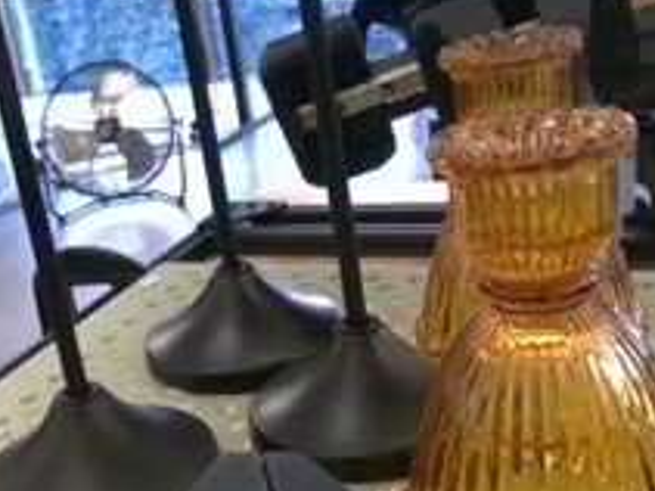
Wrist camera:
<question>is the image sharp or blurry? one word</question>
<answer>Blurry</answer>
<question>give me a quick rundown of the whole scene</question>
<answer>Ribbed glass pieces with bumpy rims stand on the right of a table, next to thin black poles on flared round bases. A round fan sits in the bright background on the left, and a dark piece of equipment is behind the poles.</answer>
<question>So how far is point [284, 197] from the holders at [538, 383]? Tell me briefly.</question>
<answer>Around 79.0 cm.</answer>
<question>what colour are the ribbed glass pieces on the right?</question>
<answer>They're amber.</answer>
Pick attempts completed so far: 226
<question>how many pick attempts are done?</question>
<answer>226 pick attempts</answer>
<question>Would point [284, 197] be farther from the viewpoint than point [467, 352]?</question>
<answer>yes</answer>
